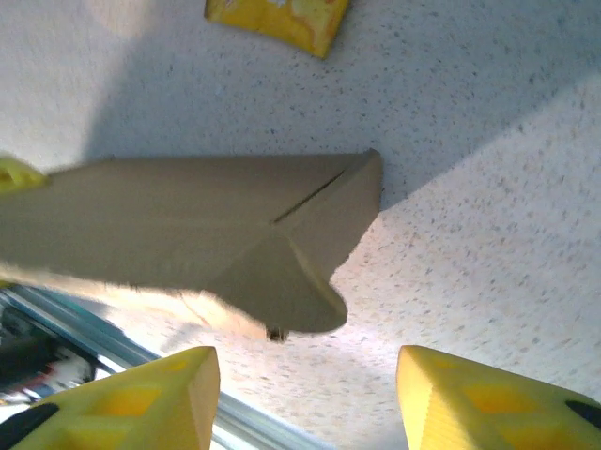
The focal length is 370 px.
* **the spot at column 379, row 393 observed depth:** 29.9 cm
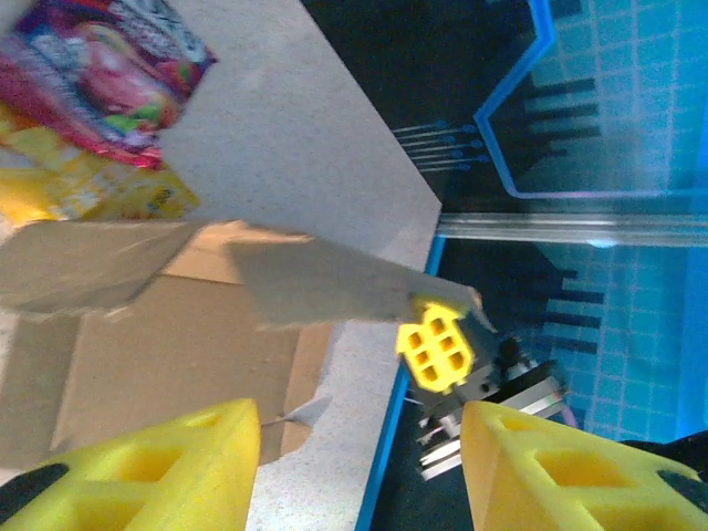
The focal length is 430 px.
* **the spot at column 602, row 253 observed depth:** 73.7 cm
